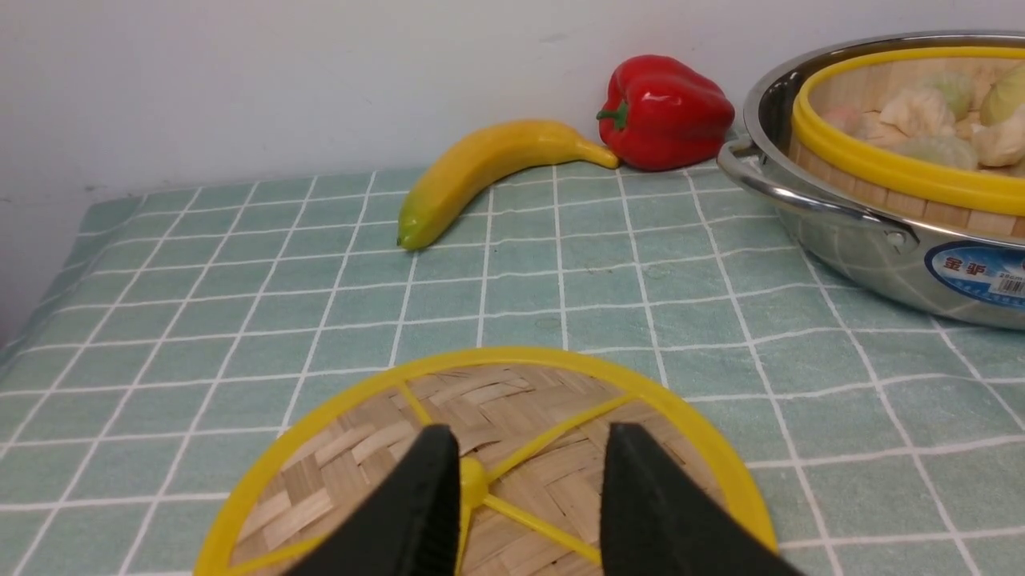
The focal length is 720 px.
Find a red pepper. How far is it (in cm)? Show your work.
Pixel: (667, 113)
Edges: (638, 168), (688, 67)
Size in the image = √((688 - 638)² + (168 - 67)²) = 113 px
True size ≈ 7.6 cm
Distance = focal length · true size / size in the image = 720 · 7.6 / 113 = 48.4 cm
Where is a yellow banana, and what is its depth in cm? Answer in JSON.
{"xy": [517, 145], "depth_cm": 53.3}
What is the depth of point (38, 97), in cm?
54.4
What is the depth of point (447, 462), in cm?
10.1
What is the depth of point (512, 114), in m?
0.562
